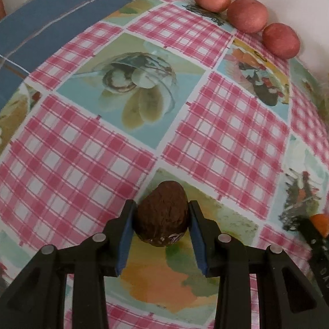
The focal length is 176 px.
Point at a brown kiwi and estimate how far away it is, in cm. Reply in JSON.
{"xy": [161, 219], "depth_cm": 9.4}
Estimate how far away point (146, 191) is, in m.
0.13
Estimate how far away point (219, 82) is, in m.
0.17
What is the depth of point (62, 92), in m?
0.14
